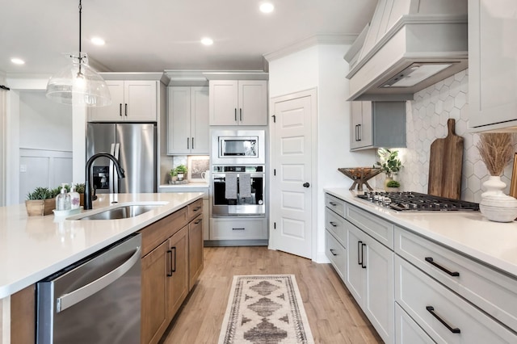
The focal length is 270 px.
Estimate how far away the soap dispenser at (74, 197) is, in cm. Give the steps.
Endpoints: (72, 182), (76, 208)
Actual span ≈ 15.0 cm
Span in the image = sqrt((76 - 72)^2 + (208 - 182)^2) = 26 px
Distance from the camera = focal length * actual span / span in the image = 270 * 15.0 / 26 = 155.8 cm
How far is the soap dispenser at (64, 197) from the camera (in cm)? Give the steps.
Endpoints: (63, 184), (64, 210)
Actual span ≈ 14.4 cm
Span in the image = sqrt((64 - 63)^2 + (210 - 184)^2) = 26 px
Distance from the camera = focal length * actual span / span in the image = 270 * 14.4 / 26 = 149.5 cm
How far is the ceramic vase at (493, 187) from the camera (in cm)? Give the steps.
Endpoints: (482, 185), (506, 185)
Actual span ≈ 11.2 cm
Span in the image = 506 - 482 = 24 px
Distance from the camera = focal length * actual span / span in the image = 270 * 11.2 / 24 = 126.0 cm
